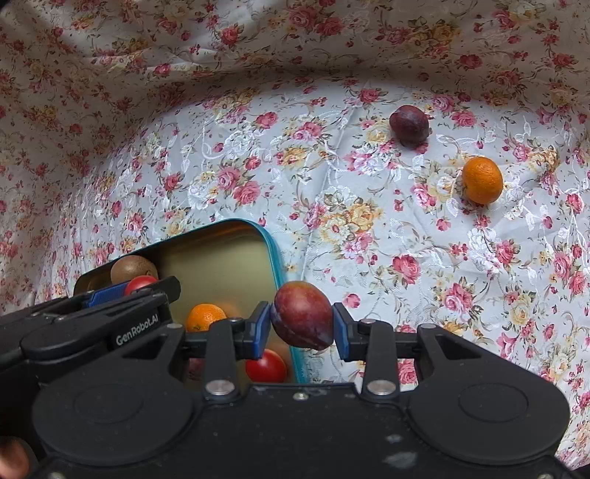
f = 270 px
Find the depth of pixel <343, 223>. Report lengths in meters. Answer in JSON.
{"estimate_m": 0.252}
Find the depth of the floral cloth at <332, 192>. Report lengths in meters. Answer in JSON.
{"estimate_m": 0.259}
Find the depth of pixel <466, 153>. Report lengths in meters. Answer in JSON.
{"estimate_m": 0.233}
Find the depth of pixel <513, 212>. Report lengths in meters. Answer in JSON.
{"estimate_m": 0.214}
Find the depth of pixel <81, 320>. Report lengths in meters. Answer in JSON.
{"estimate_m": 0.091}
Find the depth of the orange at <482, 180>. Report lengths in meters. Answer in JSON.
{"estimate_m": 0.194}
